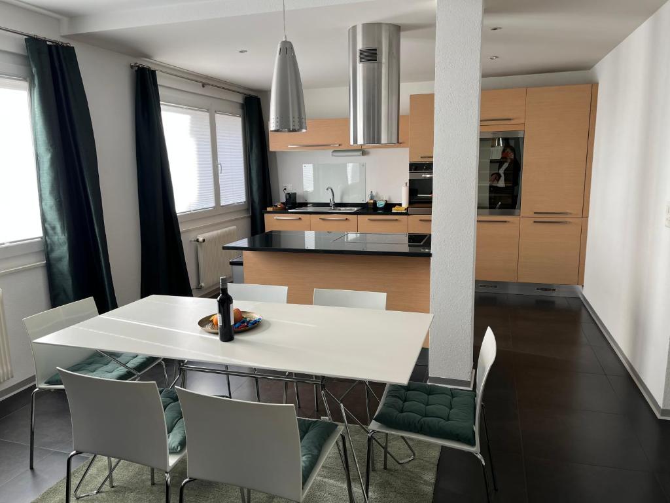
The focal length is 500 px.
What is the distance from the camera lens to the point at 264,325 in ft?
8.36

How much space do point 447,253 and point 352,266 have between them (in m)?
0.92

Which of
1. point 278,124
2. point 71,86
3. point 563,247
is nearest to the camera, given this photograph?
point 278,124

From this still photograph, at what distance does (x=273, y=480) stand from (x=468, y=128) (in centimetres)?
233

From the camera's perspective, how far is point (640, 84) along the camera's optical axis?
3771 mm

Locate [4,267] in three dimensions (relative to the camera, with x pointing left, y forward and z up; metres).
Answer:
(2.27, 3.44, -0.11)

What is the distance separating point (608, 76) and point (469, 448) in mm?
4315

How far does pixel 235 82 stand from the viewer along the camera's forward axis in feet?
20.6

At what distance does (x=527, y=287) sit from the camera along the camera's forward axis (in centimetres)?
592

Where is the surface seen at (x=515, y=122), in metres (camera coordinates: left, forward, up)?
(-2.02, 5.58, 1.44)

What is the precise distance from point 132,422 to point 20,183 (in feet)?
8.33

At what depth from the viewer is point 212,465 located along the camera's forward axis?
1782 millimetres

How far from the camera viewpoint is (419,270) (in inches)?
149

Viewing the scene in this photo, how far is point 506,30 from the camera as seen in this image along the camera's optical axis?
3.91 m

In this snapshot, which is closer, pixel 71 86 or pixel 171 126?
pixel 71 86

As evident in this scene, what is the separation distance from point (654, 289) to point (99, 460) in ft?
11.5

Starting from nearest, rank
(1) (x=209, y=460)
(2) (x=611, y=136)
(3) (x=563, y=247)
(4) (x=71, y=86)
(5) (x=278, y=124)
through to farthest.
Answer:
(1) (x=209, y=460), (5) (x=278, y=124), (4) (x=71, y=86), (2) (x=611, y=136), (3) (x=563, y=247)

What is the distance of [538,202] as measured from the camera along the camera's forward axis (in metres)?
5.64

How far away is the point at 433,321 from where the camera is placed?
3.40 metres

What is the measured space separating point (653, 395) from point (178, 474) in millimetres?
2898

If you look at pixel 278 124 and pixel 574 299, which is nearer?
pixel 278 124

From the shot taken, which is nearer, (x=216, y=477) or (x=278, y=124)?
(x=216, y=477)

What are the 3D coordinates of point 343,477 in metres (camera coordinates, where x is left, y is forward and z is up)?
(-0.04, 2.54, -1.15)
